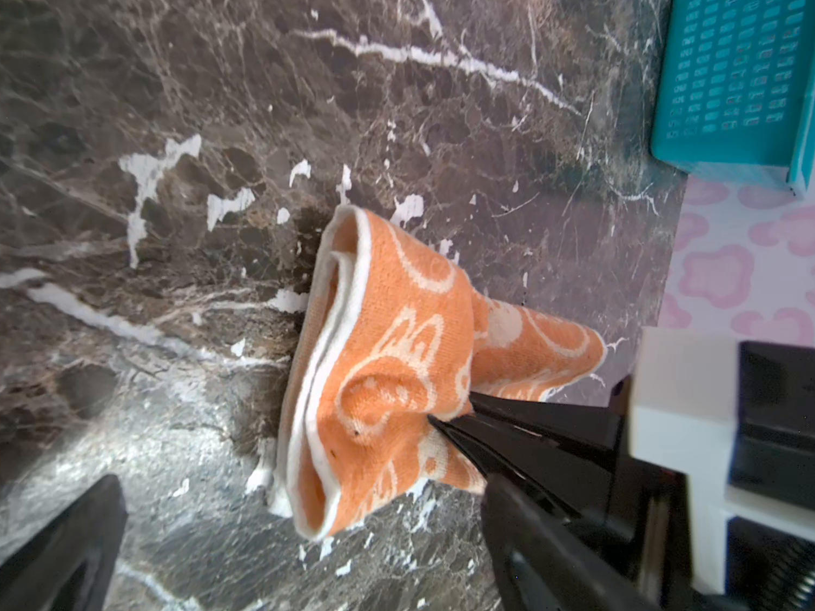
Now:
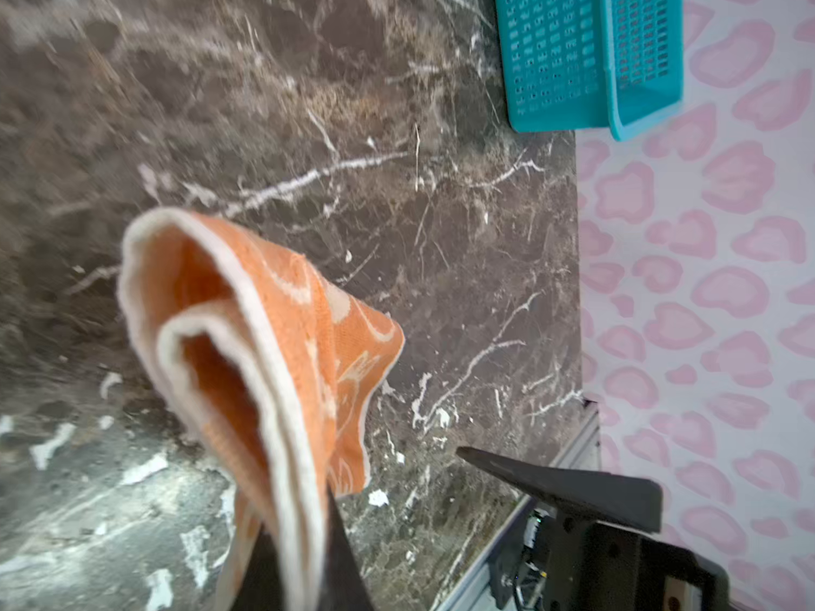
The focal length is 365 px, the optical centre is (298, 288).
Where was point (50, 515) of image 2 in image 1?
[199, 295]
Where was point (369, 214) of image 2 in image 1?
[540, 155]
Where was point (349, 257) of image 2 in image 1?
[515, 188]
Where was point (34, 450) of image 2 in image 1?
[211, 201]
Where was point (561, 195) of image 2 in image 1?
[661, 251]
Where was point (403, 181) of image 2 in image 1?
[570, 141]
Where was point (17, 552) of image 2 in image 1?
[153, 320]
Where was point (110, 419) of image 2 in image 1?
[286, 215]
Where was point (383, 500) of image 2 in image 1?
hidden
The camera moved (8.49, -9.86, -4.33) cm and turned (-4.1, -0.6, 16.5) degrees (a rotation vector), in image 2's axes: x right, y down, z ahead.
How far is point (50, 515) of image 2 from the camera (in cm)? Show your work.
In image 1: (199, 295)
Lens distortion: small, but non-square pixels can throw off triangulation
Estimated depth ≈ 17.3 cm
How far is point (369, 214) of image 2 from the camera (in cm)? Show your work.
In image 1: (540, 155)
Lens distortion: small, but non-square pixels can throw off triangulation
Estimated depth ≈ 29.5 cm
